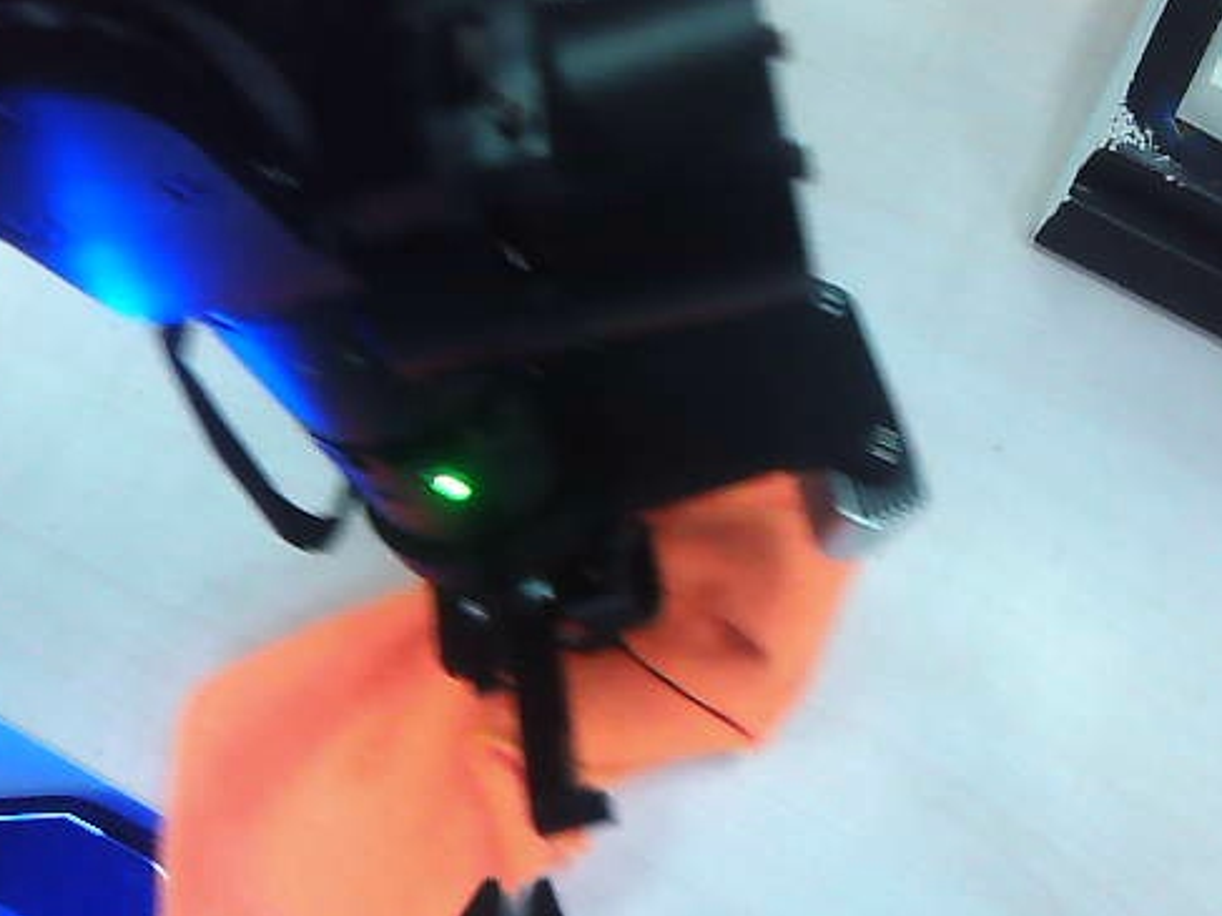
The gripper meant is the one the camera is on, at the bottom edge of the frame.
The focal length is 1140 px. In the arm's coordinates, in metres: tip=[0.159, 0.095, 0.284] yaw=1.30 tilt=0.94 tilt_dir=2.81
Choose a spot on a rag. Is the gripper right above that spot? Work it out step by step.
Rag: at (332, 816)
Going straight down, the gripper lands at: (516, 910)
Offset right in the picture ≈ -0.057 m
Offset up in the picture ≈ 0.025 m
Picture right, in the arm's axes = (cos(yaw), sin(yaw)) = (cos(1.30), sin(1.30)) = (0.267, 0.964)
Picture up, in the arm's axes = (-sin(yaw), cos(yaw)) = (-0.964, 0.267)
Move = offset right · picture right + offset up · picture up = -0.057 · (0.267, 0.964) + 0.025 · (-0.964, 0.267) = (-0.039, -0.048) m
Target = tip + move = (0.159, 0.095) + (-0.039, -0.048) = (0.120, 0.047) m
Distance to move = √((-0.039)² + (-0.048)²) = 0.062 m
Lined up (within 0.02 m)? 0.062 ≥ 0.02, so no
